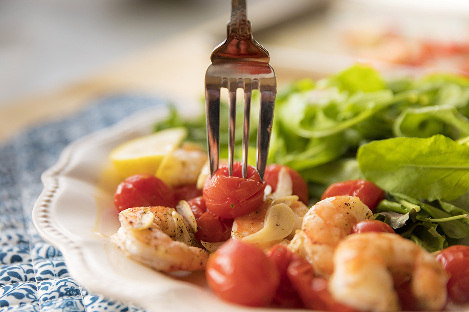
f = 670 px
Can you tell how far the sliced garlic seen at (274, 225) is from the camera (m)? Just the number. 0.259
Compute the depth of the lemon wedge seen at (145, 151) in camera coordinates. Measure in m. Just the number. 0.333
Depth to the fork tine seen at (265, 126), please. Measure in m. Just the number. 0.268
Compared with the surface at (27, 185), is the cooked shrimp seen at (159, 239) farther from the camera? Write 1 for yes and 0 for no. 0
